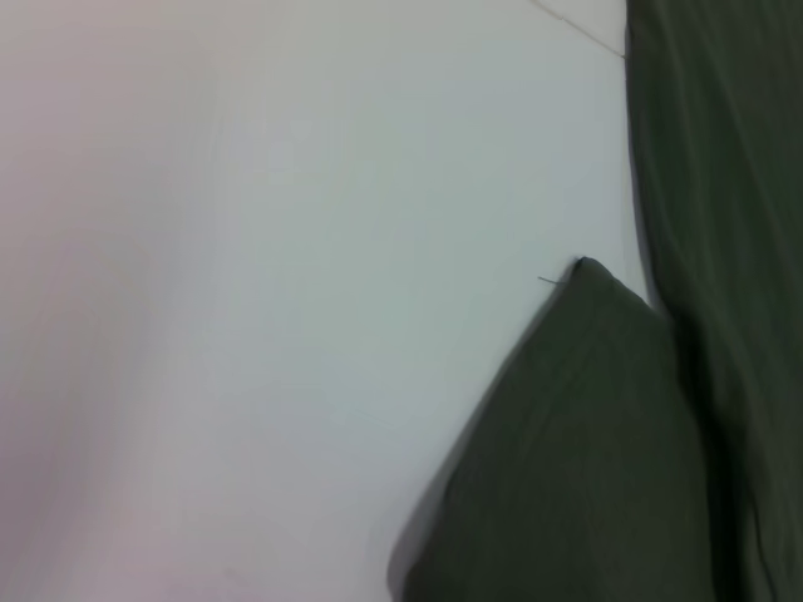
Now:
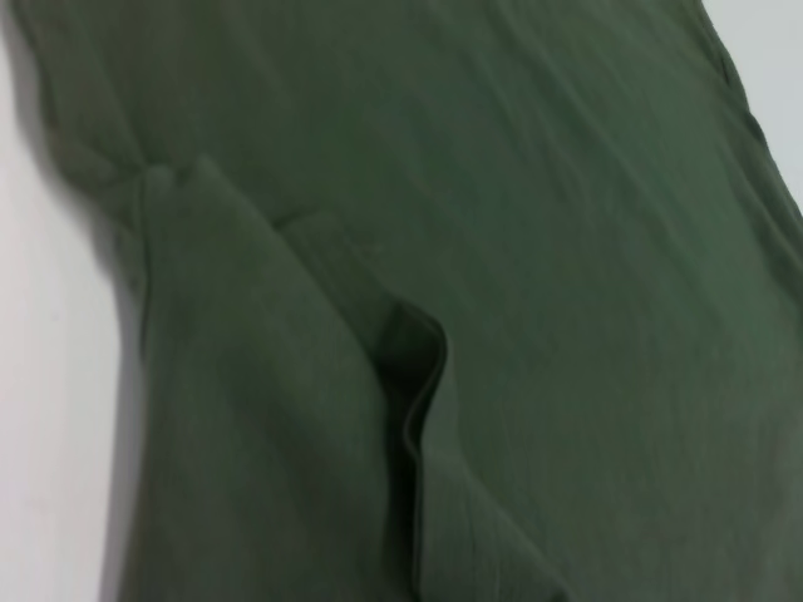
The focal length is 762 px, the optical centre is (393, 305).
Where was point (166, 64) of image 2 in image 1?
[738, 264]
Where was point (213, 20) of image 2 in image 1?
[762, 231]
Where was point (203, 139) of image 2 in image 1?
[762, 326]
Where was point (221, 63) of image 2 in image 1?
[768, 266]
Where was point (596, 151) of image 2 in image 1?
out of view
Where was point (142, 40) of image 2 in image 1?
[724, 244]
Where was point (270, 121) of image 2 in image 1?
[798, 316]
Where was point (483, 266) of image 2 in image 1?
out of view
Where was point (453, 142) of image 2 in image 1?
out of view
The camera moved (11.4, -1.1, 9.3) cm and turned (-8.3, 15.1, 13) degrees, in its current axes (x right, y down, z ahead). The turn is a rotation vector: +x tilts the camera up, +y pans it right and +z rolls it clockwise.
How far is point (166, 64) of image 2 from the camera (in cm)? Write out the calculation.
Match in image 1: (738, 264)
Lens distortion: small
Corrected for the turn = (738, 264) rotated by (8.3, -15.1, -13) degrees = (495, 108)
Shift in x = 495 - 166 = 329 px
Pixels from centre = 495 - 393 = 102 px
Depth = (focal length * move right - pixels from centre * move ahead) / shift = (762 * 11.4 - 102 * 9.3) / 329 = (8686.8 - 948.6) / 329 = 7738.2 / 329 = 23.5 cm
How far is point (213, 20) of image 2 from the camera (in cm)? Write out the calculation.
Match in image 1: (762, 231)
Lens distortion: small
Corrected for the turn = (762, 231) rotated by (8.3, -15.1, -13) degrees = (510, 73)
Shift in x = 510 - 213 = 297 px
Pixels from centre = 510 - 393 = 117 px
Depth = (focal length * move right - pixels from centre * move ahead) / shift = (762 * 11.4 - 117 * 9.3) / 297 = (8686.8 - 1088.1) / 297 = 7598.7 / 297 = 25.6 cm
